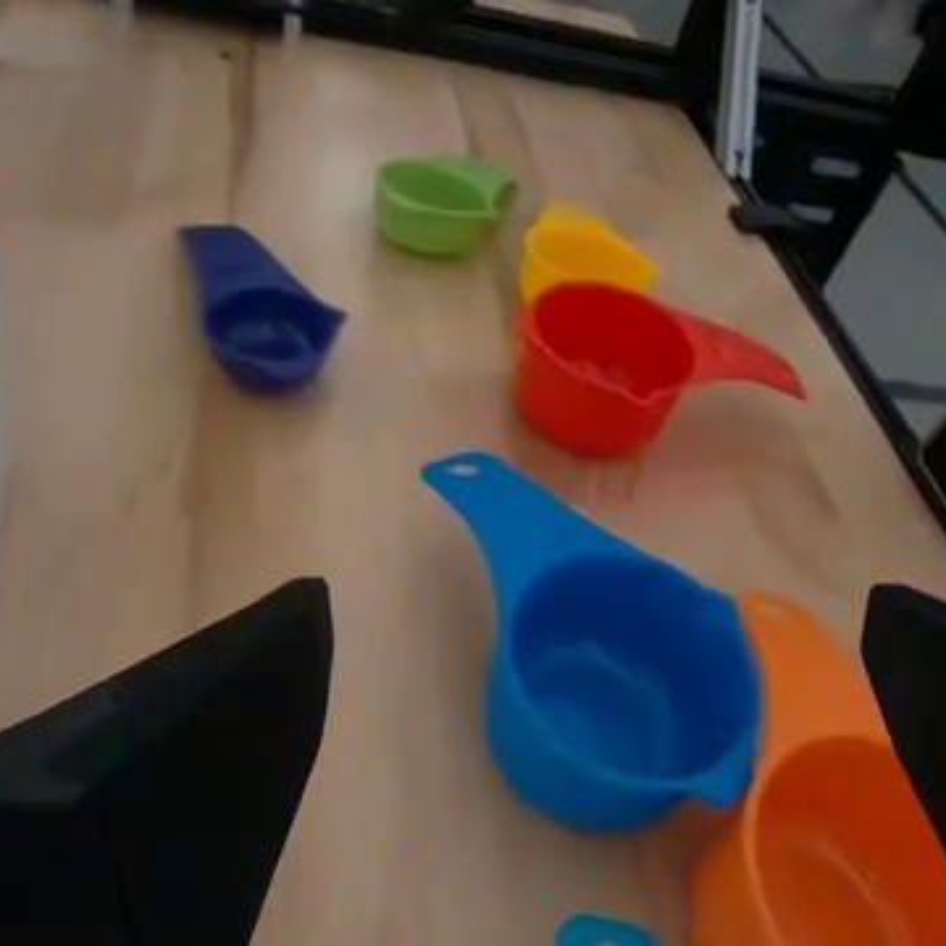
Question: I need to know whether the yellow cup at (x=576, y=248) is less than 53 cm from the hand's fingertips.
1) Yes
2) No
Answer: 1) Yes

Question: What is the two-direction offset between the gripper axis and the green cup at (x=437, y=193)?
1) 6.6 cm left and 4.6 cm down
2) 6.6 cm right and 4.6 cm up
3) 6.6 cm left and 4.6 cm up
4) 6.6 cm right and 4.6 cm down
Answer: 3) 6.6 cm left and 4.6 cm up

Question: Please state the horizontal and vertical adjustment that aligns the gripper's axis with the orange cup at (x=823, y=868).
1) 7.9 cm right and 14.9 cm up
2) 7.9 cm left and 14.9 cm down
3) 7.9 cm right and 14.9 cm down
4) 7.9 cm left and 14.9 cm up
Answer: 3) 7.9 cm right and 14.9 cm down

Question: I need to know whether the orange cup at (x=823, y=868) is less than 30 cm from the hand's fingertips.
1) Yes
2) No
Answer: 1) Yes

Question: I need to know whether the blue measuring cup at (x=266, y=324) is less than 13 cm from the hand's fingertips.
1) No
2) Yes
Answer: 1) No

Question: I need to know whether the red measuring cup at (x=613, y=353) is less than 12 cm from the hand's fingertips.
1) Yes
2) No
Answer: 2) No

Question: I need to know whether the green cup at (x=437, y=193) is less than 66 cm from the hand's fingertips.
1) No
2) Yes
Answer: 2) Yes

